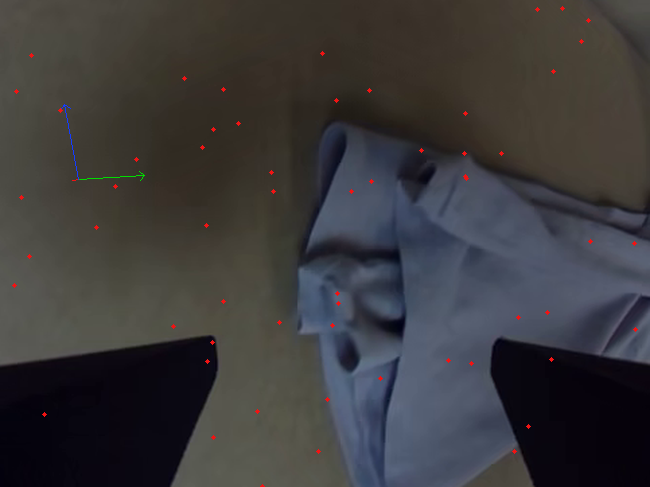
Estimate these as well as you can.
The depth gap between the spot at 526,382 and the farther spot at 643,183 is 15.0 inches.
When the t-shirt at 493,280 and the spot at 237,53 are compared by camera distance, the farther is the t-shirt at 493,280.
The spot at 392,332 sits 8.2 inches from the camera.
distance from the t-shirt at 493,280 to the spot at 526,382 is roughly 7.0 inches
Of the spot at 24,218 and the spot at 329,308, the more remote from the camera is the spot at 329,308.
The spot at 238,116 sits 7.1 inches from the camera.
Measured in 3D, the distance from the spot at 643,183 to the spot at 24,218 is 23.4 inches.
